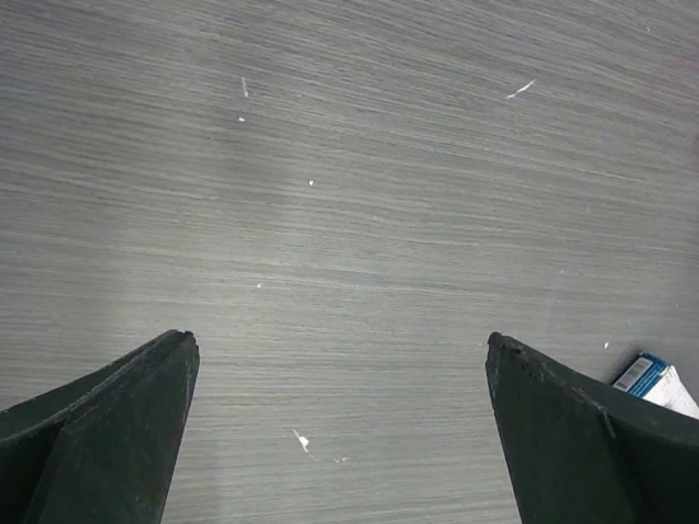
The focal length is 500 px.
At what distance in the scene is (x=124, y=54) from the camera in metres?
0.264

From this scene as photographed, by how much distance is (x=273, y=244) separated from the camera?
1.039 feet

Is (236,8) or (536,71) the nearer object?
(236,8)

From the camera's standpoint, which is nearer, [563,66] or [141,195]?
[141,195]

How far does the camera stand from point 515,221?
0.370 m

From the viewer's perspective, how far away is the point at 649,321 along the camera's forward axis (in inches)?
17.57

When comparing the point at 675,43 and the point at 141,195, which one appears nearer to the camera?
the point at 141,195

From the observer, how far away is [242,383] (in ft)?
1.099

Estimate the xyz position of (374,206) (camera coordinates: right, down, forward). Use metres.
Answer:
(0.017, -0.036, 0.331)

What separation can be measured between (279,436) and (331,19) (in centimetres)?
27.6

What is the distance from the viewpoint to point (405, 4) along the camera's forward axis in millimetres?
304

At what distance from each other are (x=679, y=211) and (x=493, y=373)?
1.234 ft

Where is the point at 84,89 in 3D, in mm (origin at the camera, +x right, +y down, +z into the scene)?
(-138, -90, 262)

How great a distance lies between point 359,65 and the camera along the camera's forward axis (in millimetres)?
304

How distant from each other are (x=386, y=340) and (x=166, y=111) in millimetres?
207

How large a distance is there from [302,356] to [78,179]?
175mm

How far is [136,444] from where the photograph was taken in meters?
0.105

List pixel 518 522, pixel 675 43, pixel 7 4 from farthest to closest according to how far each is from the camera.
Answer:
pixel 518 522 > pixel 675 43 > pixel 7 4

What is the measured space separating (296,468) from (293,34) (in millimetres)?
295

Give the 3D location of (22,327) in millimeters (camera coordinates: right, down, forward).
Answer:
(-187, 38, 282)

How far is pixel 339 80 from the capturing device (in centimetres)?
30.3

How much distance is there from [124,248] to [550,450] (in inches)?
10.19

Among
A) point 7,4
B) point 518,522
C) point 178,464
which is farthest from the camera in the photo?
point 518,522
